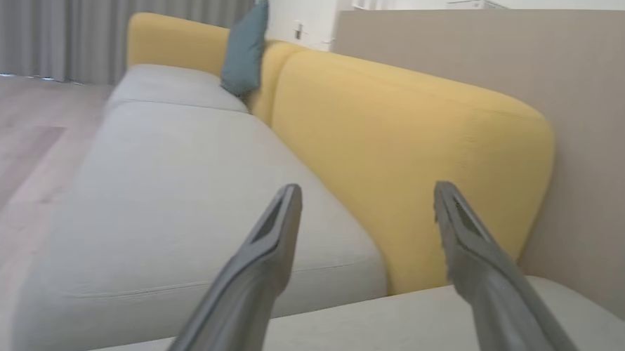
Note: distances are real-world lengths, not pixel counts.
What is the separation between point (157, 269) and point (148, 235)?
0.241 feet

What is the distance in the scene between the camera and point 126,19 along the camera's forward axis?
121.10 inches

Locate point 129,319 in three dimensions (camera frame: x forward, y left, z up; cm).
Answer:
(48.1, 23.4, -18.6)

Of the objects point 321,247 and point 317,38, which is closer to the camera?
point 321,247

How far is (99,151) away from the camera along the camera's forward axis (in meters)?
0.89

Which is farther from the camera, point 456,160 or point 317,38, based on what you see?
point 317,38

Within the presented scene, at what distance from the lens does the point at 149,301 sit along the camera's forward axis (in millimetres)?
493

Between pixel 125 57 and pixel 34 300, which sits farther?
pixel 125 57

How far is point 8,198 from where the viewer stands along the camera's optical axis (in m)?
1.28

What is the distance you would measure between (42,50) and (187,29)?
1355 millimetres

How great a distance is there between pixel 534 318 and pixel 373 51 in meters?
1.47

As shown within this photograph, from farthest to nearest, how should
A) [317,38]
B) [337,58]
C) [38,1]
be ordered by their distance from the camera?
[38,1], [317,38], [337,58]

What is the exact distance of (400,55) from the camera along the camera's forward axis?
122.5 centimetres

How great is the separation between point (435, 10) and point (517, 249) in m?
0.79

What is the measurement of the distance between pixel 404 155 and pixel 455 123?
5.09 inches

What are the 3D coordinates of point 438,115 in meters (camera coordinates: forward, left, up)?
(0.620, -0.237, 0.114)

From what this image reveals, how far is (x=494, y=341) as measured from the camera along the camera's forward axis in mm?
61

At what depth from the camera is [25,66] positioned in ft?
9.65

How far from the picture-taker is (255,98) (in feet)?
5.75

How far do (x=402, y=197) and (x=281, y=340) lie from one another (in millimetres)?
380

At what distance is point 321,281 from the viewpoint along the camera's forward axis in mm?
590

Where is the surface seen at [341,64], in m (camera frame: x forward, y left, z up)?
(1.067, -0.092, 0.351)

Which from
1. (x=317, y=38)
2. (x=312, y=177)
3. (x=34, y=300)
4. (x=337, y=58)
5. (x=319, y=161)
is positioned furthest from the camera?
(x=317, y=38)
